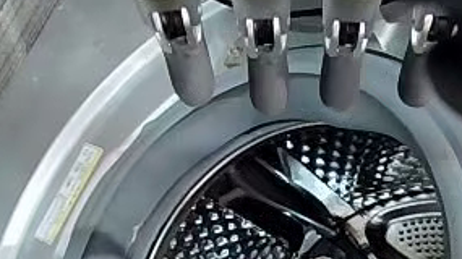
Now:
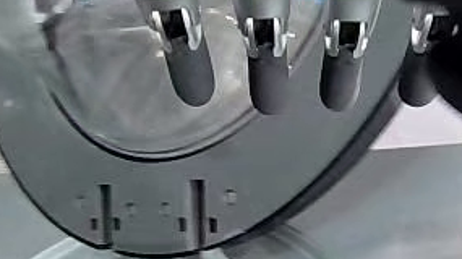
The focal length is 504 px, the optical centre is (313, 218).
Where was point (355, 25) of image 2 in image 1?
on the gripper
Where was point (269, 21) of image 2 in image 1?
on the gripper
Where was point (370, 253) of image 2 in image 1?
out of view
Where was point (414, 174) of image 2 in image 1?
out of view
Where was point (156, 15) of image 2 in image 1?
on the gripper
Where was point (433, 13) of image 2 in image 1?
on the gripper
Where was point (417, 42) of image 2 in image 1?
on the gripper
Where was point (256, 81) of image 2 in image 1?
on the gripper
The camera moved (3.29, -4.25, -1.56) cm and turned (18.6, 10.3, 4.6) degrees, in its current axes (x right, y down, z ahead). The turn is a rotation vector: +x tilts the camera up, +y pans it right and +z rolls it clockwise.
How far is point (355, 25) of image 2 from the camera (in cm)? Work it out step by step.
Same point in image 1: it moves with the camera, so can't triangulate
Estimated depth ≈ 15.7 cm
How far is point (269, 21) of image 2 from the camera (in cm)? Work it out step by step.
Same point in image 1: it moves with the camera, so can't triangulate
Estimated depth ≈ 16.4 cm
